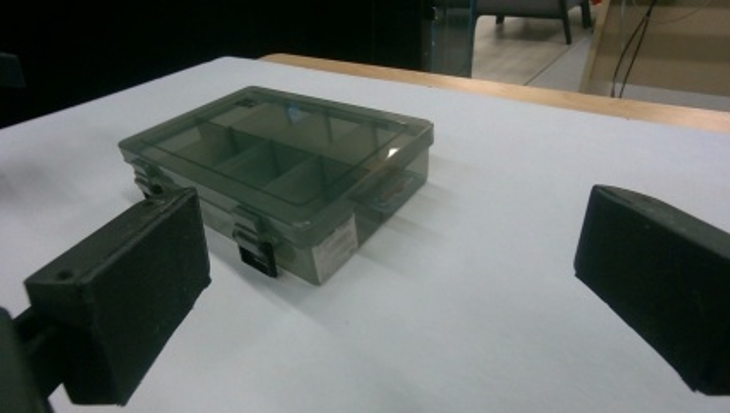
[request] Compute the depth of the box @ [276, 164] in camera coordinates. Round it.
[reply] 25 centimeters
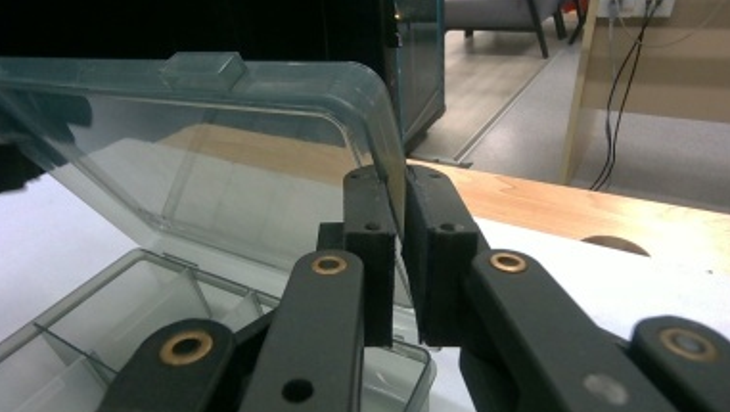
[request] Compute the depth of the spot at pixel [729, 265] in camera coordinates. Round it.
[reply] 27 centimeters
